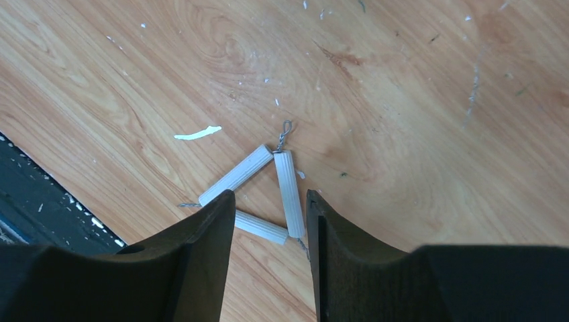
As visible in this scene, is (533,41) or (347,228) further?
(533,41)

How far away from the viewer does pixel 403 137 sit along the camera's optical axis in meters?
0.16

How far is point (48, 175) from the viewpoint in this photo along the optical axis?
22.0cm

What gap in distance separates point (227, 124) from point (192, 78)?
3.6 cm

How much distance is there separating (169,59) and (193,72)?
0.69 inches

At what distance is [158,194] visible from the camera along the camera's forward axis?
20.4 centimetres

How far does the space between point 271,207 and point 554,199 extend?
16.0 centimetres

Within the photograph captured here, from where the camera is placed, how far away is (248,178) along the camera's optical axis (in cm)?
18.7

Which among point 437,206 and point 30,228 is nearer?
point 437,206

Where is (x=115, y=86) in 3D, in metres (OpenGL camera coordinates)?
(-0.110, 0.048, -0.190)

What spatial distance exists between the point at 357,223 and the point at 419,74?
9.3cm

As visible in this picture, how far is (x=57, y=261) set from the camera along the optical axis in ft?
0.11

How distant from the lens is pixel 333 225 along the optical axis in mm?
94

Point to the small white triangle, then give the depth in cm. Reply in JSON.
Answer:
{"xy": [236, 176], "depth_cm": 17.8}

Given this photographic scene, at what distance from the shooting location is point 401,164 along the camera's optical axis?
0.548 feet

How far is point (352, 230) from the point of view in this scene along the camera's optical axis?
9.2cm

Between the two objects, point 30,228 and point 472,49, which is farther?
point 30,228

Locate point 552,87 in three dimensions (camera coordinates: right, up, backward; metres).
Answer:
(0.136, 0.036, -0.144)
